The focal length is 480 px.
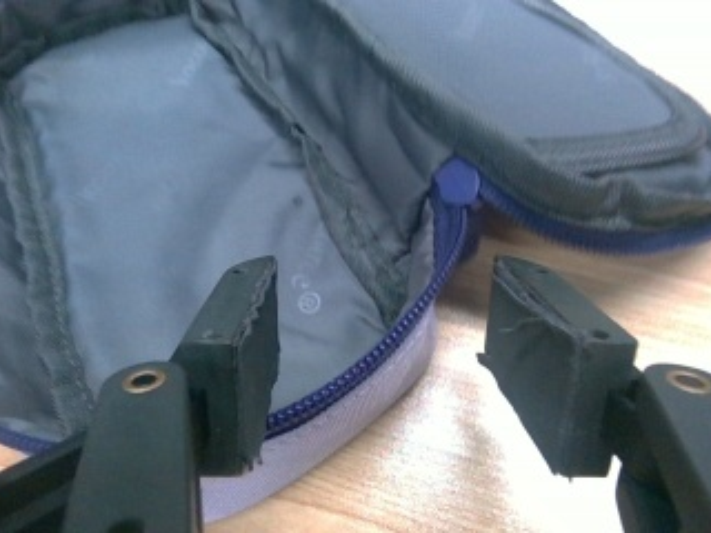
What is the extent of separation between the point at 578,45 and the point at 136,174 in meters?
0.160

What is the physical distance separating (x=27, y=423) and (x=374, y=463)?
81 mm

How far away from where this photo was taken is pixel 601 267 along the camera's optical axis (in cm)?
14.6

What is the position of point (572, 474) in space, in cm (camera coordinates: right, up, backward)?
(3.4, -3.3, -7.6)

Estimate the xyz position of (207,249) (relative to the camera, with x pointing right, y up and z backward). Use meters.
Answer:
(-0.048, 0.005, -0.154)

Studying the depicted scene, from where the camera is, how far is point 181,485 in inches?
1.93

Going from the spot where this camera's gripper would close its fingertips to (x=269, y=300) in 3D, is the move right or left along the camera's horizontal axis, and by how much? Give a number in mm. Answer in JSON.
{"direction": "left", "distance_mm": 22}

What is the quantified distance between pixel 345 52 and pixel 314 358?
0.316 feet

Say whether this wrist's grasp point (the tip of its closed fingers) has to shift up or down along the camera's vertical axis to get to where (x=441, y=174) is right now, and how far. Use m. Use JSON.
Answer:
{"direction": "up", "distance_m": 0.029}

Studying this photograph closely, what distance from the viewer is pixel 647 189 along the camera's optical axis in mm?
109

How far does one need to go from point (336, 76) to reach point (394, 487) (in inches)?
4.96

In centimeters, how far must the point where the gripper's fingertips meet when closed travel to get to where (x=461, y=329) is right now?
3.9

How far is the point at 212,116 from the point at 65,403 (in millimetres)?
114

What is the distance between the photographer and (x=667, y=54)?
0.627ft

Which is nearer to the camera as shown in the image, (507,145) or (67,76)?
(507,145)

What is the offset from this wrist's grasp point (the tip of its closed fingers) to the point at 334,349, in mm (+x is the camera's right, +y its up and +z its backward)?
(-12, -17, -21)

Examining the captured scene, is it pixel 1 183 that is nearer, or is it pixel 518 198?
pixel 518 198

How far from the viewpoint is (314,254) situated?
0.490 ft

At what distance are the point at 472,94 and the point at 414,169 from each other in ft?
0.078

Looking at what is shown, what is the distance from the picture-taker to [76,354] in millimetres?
133

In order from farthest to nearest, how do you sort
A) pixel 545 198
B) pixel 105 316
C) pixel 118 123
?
pixel 118 123 > pixel 105 316 > pixel 545 198

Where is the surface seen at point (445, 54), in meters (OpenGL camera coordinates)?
(0.026, 0.060, -0.138)

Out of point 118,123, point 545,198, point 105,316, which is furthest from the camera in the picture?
point 118,123

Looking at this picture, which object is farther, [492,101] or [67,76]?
[67,76]

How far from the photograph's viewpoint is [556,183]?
0.104 meters

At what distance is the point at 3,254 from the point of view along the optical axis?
0.470 feet

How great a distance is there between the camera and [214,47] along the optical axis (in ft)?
0.664
